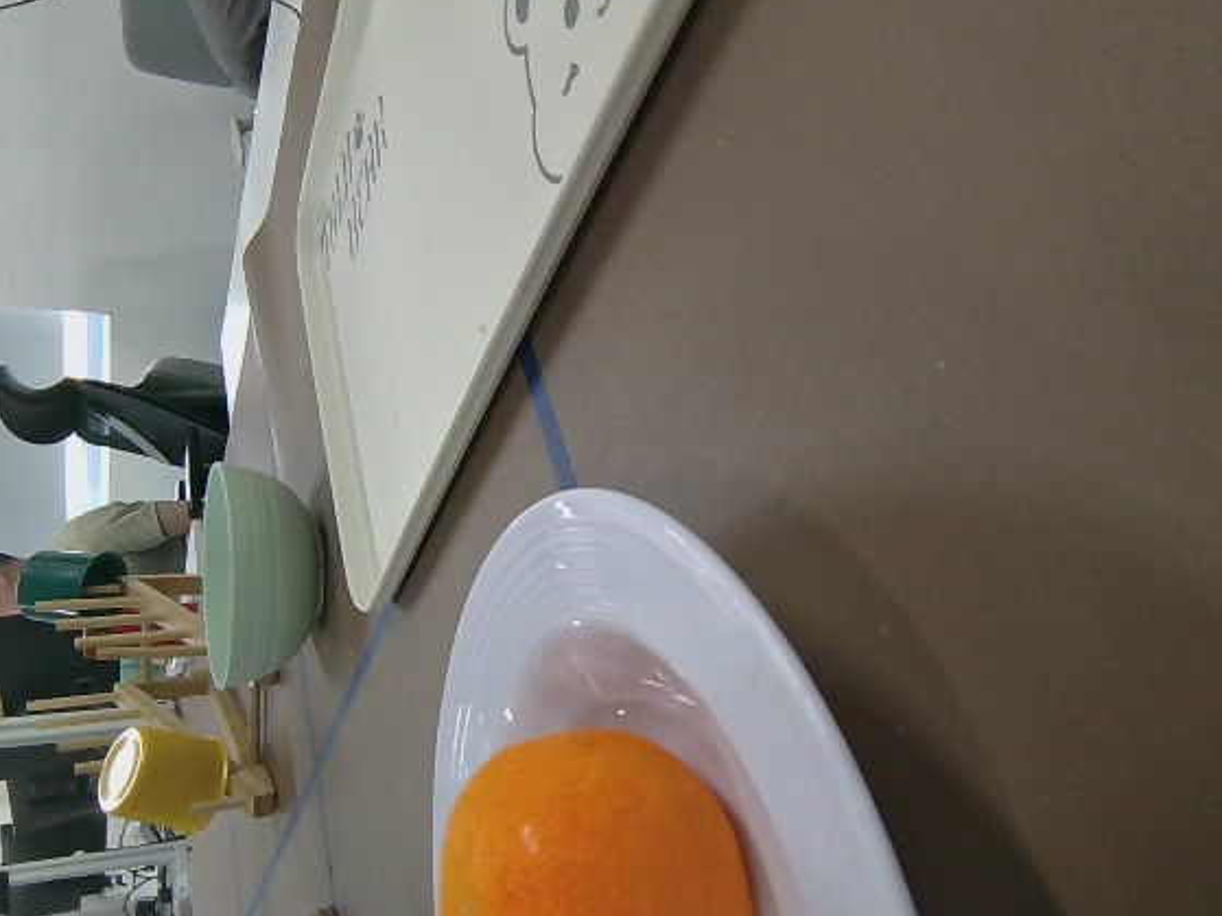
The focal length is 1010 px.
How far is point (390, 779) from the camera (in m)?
0.48
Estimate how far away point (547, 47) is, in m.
0.31
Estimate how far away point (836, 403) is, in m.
0.20
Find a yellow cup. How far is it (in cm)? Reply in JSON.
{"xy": [154, 772], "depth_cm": 73.2}
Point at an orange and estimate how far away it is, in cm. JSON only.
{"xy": [597, 903], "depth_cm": 18.3}
